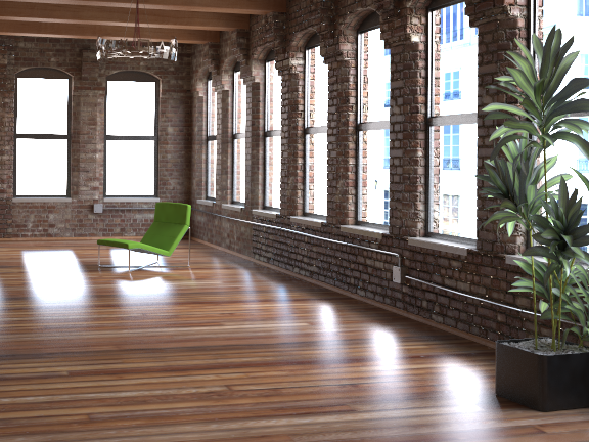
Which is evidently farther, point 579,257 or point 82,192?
point 82,192

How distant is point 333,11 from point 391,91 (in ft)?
5.04

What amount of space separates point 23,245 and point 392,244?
7.36 m

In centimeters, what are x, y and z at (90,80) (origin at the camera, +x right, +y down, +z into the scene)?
(-336, -231, 1461)

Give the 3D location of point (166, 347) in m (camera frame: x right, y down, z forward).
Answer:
(-0.92, 0.90, 6.52)

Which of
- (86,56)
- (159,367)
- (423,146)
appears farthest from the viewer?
(86,56)

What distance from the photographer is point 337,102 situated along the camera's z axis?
9.46 meters

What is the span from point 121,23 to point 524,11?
637 centimetres

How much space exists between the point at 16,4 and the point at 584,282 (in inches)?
325

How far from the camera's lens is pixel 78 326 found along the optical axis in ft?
23.6

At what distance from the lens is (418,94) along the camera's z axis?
801 centimetres

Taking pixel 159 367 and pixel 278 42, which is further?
pixel 278 42

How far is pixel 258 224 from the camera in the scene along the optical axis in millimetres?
11865

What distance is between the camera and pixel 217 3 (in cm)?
1042

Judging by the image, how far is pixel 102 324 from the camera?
731 centimetres

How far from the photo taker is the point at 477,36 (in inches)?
288

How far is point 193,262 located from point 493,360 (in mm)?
6084

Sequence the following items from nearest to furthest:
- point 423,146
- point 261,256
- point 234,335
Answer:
point 234,335, point 423,146, point 261,256

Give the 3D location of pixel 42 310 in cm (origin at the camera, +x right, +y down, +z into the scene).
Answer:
(-222, 79, 791)

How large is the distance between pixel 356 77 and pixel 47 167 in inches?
281

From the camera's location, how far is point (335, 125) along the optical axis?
31.2 ft

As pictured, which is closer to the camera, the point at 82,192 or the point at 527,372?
the point at 527,372

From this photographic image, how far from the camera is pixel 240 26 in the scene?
12.0 meters
